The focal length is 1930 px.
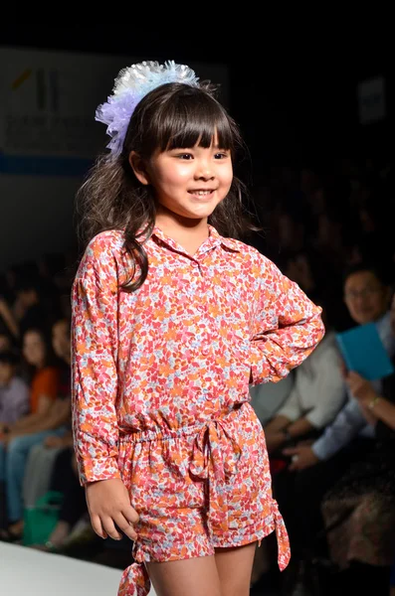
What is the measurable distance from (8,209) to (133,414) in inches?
190

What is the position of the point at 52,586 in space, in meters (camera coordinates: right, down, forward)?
(-0.43, 0.86, 5.74)

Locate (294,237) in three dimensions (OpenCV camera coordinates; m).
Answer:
(0.32, -0.20, 6.38)

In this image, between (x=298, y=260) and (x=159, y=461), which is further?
(x=298, y=260)

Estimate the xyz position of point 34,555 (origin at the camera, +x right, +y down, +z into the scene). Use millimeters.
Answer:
(-551, 871, 6500)

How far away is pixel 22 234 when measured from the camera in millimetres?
8039

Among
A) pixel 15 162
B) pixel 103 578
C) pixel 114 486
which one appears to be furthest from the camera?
pixel 15 162

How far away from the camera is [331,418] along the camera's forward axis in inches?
241

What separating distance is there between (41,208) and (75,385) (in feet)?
15.6

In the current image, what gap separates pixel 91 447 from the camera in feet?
10.5

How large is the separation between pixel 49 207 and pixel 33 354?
826 mm

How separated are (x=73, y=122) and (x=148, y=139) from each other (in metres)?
4.66

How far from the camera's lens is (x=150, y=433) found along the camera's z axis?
10.8 feet

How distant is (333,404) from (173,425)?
2911 mm

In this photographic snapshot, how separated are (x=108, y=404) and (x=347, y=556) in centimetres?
278

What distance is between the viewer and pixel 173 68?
3609 millimetres

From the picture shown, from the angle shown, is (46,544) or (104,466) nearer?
(104,466)

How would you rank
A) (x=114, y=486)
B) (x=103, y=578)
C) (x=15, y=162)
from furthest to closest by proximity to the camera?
(x=15, y=162), (x=103, y=578), (x=114, y=486)

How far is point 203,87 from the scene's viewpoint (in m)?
3.55

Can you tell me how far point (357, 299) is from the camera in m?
5.95

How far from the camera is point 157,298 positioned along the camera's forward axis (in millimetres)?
3314

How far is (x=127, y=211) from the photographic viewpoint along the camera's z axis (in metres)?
3.53
